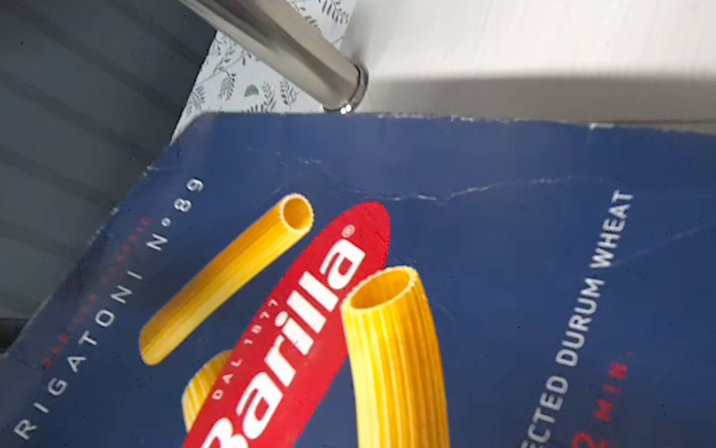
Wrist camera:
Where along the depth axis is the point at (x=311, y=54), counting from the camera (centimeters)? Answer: 29.4
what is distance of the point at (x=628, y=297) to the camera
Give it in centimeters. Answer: 9.6
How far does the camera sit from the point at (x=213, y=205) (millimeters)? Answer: 189
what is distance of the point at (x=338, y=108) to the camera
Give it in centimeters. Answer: 31.2
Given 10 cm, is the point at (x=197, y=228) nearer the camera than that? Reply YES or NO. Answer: NO
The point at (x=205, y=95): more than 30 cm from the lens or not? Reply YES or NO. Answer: YES
